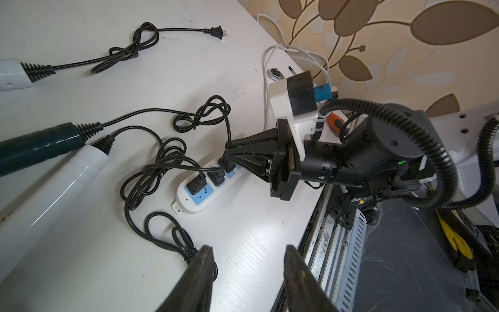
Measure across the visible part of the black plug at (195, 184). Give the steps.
True size ≈ 3.2 cm
Endpoints: (189, 191), (205, 177)
Size in the image = √((205 − 189)² + (191 − 177)²) = 21 px
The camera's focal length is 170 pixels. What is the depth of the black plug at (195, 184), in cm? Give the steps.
Depth = focal length × true size / size in the image = 170 × 3.2 / 21 = 25.9 cm
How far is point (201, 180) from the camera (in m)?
0.274
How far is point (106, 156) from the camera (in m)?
0.239
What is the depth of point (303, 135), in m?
0.216
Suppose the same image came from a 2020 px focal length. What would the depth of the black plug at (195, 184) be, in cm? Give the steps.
Depth = focal length × true size / size in the image = 2020 × 3.2 / 21 = 307.8 cm
